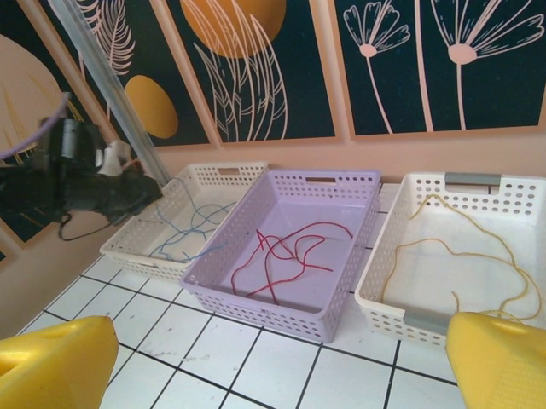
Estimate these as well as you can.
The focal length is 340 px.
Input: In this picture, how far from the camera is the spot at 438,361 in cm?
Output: Measured from the camera, the spot at 438,361 is 41.3cm away.
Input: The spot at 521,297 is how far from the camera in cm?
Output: The range from the camera to the spot at 521,297 is 44.3cm.
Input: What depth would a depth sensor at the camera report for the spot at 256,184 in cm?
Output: Measured from the camera, the spot at 256,184 is 72.2cm away.
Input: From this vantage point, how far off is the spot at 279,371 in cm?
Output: From the viewpoint of this photo, the spot at 279,371 is 46.3cm away.
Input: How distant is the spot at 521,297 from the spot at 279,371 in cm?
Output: A string stretched from the spot at 279,371 to the spot at 521,297 would measure 34.0cm.
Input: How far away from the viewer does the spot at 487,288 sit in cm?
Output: The depth of the spot at 487,288 is 46.9cm.
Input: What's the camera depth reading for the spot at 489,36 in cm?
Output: From the viewpoint of this photo, the spot at 489,36 is 50.6cm away.
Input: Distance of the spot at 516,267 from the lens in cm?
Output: The camera depth at the spot at 516,267 is 48.0cm.
